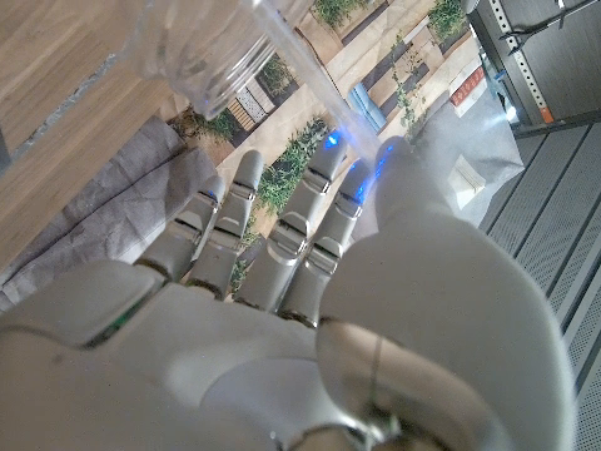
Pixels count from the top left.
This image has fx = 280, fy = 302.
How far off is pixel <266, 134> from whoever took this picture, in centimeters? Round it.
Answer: Looks like 61 cm.
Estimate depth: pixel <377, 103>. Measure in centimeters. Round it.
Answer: Roughly 74 cm from the viewpoint.
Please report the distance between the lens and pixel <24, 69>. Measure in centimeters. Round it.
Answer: It's 19 cm away.
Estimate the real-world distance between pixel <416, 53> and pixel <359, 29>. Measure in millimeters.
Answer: Around 185 mm, point to point.
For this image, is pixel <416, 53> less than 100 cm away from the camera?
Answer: yes
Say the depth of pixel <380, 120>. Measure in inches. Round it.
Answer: Pixel <380, 120> sits about 29 in away.
